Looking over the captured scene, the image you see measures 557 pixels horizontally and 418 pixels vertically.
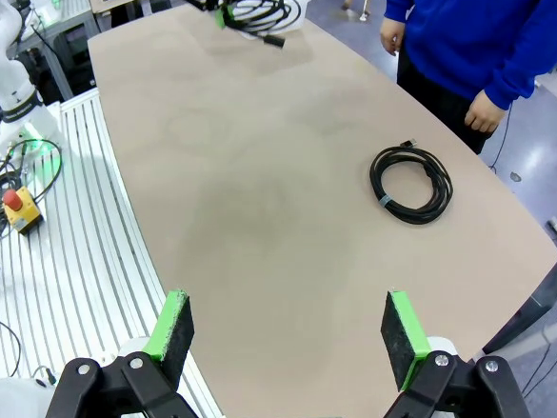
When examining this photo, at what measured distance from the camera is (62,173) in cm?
75.3

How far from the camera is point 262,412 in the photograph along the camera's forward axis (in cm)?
35.3

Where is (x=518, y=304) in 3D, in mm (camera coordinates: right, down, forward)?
(366, 143, 421)

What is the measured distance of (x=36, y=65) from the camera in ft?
6.58

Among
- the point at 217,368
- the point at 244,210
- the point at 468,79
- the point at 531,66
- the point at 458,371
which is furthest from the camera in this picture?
the point at 468,79

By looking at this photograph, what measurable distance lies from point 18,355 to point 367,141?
31.11 inches

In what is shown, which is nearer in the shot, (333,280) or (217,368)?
(217,368)

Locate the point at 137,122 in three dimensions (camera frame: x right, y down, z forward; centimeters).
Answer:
(-27.9, -17.3, 63.2)

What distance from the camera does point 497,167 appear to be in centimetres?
176.6

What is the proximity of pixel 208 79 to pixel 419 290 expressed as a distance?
589 mm

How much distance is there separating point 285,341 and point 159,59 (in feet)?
2.34

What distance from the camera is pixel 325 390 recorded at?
0.37 m

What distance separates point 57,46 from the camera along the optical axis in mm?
1774

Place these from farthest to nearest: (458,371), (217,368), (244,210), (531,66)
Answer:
(531,66)
(244,210)
(217,368)
(458,371)

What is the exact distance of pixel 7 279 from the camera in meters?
0.58

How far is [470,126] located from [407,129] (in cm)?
32.9

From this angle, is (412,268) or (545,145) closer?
(412,268)

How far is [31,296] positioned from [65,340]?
5.40 inches

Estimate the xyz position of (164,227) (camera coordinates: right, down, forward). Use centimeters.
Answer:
(-17.1, 2.7, 49.6)

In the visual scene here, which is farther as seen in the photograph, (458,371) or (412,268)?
(412,268)

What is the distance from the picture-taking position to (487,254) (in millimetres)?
468

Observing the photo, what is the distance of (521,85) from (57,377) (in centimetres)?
113.8

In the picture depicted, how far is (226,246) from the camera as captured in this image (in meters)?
0.48
